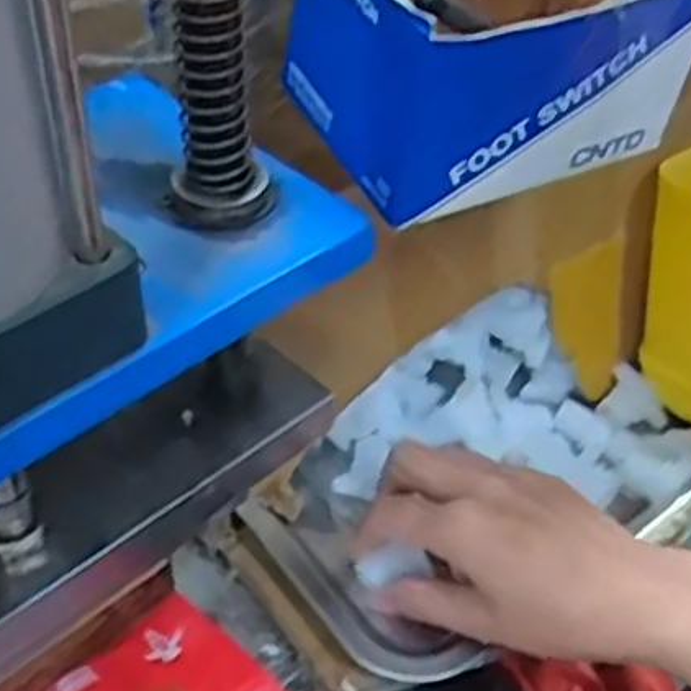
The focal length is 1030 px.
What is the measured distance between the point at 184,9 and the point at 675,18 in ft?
0.519

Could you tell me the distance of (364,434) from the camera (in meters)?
0.521

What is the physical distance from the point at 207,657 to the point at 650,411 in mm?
282

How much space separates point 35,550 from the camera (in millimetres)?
322

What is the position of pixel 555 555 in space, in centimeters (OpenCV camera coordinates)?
(8.2, 8.2, 40.3)

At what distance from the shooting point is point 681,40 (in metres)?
0.344

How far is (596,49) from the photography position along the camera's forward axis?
31.6 centimetres

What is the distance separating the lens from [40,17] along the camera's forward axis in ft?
0.681

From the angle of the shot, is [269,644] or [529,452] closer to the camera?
[269,644]

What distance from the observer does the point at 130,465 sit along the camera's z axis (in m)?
0.349

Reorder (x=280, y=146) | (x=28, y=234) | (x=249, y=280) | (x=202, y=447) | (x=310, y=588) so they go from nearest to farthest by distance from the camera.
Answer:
1. (x=28, y=234)
2. (x=249, y=280)
3. (x=202, y=447)
4. (x=280, y=146)
5. (x=310, y=588)

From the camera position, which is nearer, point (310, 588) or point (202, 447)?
point (202, 447)

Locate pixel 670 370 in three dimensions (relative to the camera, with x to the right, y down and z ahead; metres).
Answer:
(0.167, 0.013, 0.528)

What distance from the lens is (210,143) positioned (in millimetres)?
297

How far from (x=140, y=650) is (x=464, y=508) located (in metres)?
0.139

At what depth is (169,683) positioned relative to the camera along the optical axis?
39.0 centimetres

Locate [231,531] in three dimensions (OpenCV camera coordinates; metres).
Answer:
(-0.055, 0.089, 0.497)

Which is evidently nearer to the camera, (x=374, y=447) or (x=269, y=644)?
(x=269, y=644)

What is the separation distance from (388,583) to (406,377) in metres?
0.123

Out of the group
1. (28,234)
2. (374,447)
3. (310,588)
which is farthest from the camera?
(374,447)

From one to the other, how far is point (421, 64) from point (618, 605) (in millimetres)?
220

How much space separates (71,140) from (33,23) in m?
0.028

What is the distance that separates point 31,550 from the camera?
1.054ft
